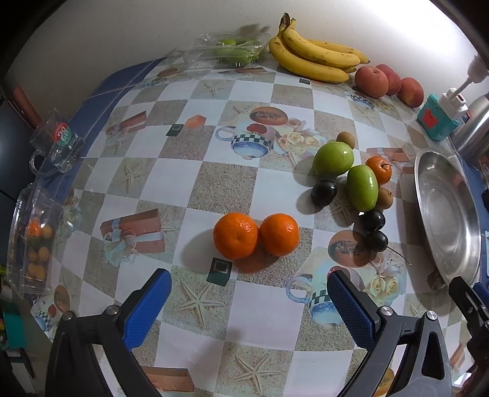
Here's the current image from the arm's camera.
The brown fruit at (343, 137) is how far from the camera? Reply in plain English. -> Seen from the camera, the brown fruit at (343, 137) lies at a depth of 7.8 inches.
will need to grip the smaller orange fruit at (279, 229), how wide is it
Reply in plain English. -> The width across the smaller orange fruit at (279, 229) works out to 1.3 inches.
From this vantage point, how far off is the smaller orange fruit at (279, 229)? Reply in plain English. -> The smaller orange fruit at (279, 229) lies at roughly 5.9 inches from the camera.
